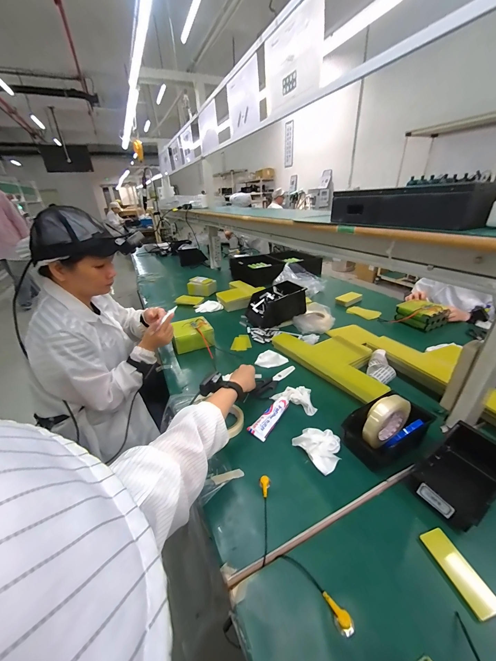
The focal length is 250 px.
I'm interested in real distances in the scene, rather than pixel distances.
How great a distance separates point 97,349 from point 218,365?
0.350 meters

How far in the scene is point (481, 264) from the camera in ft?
1.251

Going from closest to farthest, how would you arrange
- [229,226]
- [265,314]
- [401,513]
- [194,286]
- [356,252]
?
[401,513], [356,252], [265,314], [229,226], [194,286]

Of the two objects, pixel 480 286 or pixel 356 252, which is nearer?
pixel 480 286

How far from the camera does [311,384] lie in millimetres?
743

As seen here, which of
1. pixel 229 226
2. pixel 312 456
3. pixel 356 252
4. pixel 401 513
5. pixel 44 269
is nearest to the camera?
pixel 401 513

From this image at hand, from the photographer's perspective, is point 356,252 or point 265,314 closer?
point 356,252

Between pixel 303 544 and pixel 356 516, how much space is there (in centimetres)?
10.4

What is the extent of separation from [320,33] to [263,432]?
3.482 ft

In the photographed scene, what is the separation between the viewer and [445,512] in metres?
0.405

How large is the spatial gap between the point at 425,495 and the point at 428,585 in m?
0.120

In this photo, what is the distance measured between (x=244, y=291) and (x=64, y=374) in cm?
83.8

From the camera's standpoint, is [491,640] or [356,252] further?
[356,252]

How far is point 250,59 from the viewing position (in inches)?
36.76

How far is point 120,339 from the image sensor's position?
2.747ft

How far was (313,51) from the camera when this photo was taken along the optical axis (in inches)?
28.85

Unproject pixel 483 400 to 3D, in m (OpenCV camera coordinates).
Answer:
(0.489, 0.145, 0.527)

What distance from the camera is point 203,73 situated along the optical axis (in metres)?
1.362

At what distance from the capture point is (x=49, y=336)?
643 mm

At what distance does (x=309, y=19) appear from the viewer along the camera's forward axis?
66.5 centimetres

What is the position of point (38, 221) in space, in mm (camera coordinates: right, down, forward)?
(-530, -274, 640)

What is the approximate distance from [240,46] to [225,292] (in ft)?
3.559

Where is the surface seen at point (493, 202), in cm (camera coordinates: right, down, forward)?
(37.8, -19.7, 39.0)
